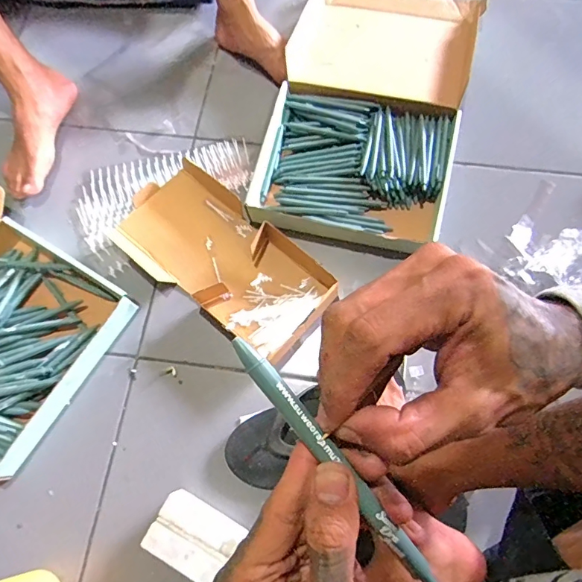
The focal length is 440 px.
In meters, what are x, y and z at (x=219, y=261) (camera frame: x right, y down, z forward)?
(-0.113, -0.045, 0.717)

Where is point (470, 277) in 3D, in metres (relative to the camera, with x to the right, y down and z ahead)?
(0.071, -0.005, 0.167)

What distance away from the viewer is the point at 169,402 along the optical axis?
0.662 meters

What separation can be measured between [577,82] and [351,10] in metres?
0.433

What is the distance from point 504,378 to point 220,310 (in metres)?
0.557

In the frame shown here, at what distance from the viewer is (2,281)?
720 millimetres

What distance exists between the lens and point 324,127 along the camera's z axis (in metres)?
0.747

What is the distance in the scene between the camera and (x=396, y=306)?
0.167 metres

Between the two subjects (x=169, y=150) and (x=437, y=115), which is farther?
(x=169, y=150)

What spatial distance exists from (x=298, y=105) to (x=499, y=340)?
68.1 cm

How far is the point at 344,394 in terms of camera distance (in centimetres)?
17.3

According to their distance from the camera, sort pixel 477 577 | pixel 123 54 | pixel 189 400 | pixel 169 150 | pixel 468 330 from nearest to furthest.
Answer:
pixel 468 330 → pixel 477 577 → pixel 189 400 → pixel 169 150 → pixel 123 54

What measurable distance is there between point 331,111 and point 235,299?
356mm

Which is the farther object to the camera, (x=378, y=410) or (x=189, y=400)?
(x=189, y=400)

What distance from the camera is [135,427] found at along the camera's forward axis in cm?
65.1

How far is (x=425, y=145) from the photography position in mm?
706

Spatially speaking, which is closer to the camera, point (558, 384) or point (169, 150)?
point (558, 384)

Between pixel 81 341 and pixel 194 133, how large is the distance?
0.406 meters

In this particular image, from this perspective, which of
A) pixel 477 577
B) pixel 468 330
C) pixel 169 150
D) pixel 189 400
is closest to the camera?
pixel 468 330

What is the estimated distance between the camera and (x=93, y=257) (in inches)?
29.14

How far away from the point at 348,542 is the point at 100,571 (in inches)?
22.11

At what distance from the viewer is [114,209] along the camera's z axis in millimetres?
770

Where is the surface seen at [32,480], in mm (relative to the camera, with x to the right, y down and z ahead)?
(-361, 267, 629)
